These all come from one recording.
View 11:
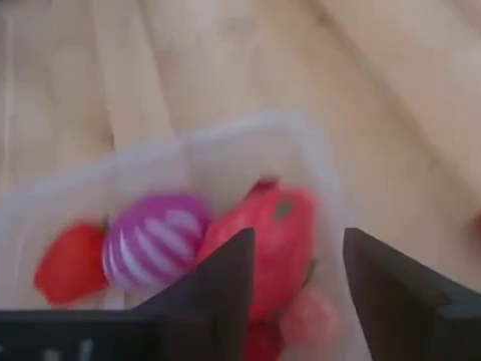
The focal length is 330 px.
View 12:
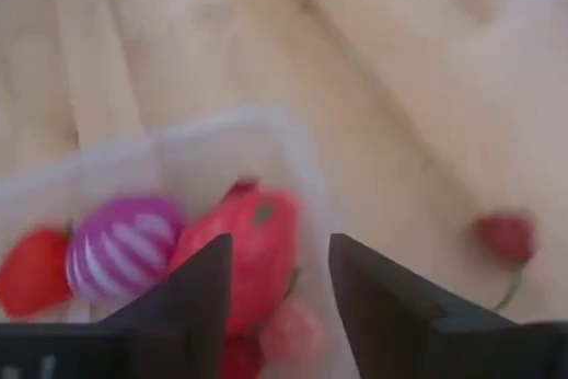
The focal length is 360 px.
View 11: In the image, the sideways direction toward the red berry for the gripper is left.
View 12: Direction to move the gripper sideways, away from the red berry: right.
